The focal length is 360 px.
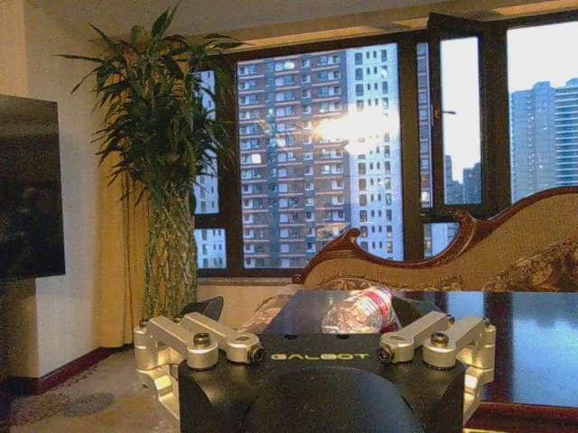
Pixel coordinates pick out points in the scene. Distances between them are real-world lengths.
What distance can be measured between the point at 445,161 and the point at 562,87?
75.9 cm

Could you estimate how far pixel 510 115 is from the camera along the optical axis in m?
2.099

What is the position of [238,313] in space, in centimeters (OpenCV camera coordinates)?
(-34.0, 62.6, 238.7)

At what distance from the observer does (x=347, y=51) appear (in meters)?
2.303

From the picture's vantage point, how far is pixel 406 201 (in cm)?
225.0

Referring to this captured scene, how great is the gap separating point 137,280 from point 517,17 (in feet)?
9.240

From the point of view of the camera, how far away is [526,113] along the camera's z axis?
208.3cm

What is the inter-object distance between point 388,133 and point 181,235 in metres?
1.419

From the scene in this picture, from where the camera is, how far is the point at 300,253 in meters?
2.392

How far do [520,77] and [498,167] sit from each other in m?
0.545

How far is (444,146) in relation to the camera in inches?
84.73

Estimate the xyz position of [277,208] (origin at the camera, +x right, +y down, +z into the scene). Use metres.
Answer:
(-0.081, -0.076, 2.419)

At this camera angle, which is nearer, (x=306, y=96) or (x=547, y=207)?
(x=547, y=207)

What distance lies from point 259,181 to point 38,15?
145.4 cm

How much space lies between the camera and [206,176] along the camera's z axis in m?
2.456

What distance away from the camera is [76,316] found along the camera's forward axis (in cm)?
202.8

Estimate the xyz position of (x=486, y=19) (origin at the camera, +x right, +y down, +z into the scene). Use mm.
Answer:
(1176, -1201, 2116)

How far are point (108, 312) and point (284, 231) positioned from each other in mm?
1215

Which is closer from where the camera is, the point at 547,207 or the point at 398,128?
the point at 547,207

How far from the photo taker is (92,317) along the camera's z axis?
7.011 feet
